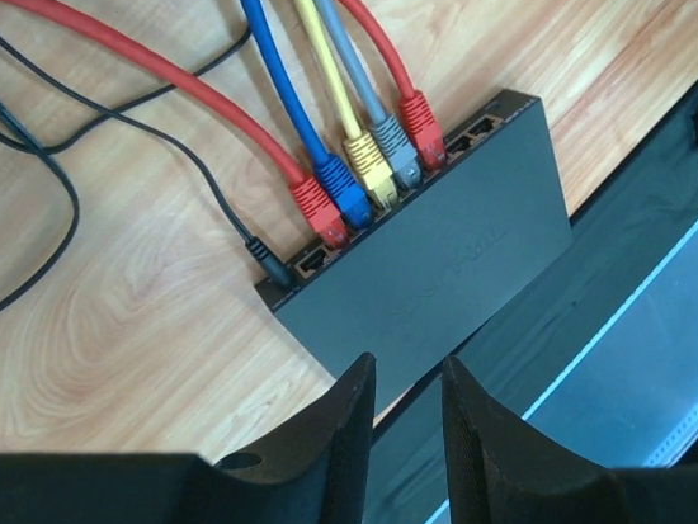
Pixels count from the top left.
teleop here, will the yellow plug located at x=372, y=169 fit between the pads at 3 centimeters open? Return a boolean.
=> true
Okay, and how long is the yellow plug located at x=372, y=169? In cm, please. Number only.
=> 3.4
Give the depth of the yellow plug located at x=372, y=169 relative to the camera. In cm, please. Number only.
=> 21.1
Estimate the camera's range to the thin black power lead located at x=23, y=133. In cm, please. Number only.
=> 15.5
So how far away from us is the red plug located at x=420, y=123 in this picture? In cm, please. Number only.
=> 21.3
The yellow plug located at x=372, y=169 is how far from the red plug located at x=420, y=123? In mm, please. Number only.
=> 29
